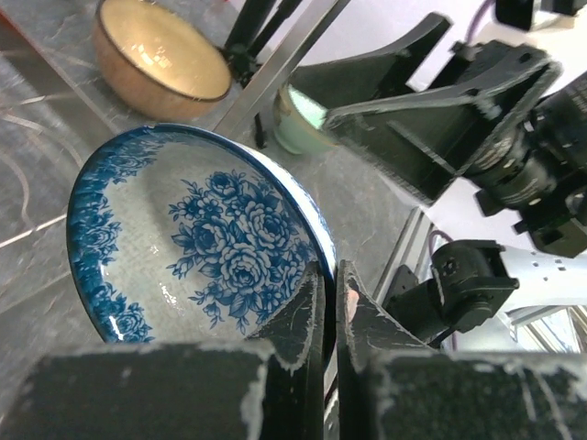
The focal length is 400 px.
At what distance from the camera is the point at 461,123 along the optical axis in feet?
0.697

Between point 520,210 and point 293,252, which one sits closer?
point 293,252

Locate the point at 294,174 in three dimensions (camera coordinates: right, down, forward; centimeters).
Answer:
(0.3, -6.0, 53.1)

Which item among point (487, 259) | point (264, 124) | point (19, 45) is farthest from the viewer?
point (264, 124)

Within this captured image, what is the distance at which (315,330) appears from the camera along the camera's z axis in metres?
0.085

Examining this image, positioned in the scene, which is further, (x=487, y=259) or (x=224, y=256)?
(x=487, y=259)

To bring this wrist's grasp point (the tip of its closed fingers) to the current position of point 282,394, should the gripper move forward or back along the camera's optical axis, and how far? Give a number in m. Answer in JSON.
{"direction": "back", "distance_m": 0.105}

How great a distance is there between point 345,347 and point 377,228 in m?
0.538

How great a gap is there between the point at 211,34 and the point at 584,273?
0.580 meters

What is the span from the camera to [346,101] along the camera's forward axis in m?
0.281

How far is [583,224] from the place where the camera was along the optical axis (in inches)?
11.53

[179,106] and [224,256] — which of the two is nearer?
[224,256]

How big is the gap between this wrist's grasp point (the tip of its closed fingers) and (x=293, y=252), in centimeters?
2.5

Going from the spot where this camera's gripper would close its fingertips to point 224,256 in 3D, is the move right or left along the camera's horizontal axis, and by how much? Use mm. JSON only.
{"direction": "left", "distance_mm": 47}

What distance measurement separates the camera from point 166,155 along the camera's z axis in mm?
158

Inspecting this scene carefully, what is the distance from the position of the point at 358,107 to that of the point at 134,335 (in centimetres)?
15.2

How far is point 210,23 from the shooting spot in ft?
2.009

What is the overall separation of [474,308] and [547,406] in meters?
0.405

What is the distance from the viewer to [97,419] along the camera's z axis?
32mm

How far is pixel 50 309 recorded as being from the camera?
0.268 meters

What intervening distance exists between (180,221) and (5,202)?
0.565 ft

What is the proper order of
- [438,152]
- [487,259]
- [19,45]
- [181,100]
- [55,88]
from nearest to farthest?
[438,152], [19,45], [55,88], [181,100], [487,259]

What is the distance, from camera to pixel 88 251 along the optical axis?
177 mm

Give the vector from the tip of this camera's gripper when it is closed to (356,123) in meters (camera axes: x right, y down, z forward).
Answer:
(0.018, -0.069, 0.054)

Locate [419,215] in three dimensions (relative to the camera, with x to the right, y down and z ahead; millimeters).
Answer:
(237, -8, 723)

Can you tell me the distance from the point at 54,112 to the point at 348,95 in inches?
9.24

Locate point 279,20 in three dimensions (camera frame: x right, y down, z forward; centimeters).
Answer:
(-1.6, -24.7, 49.4)
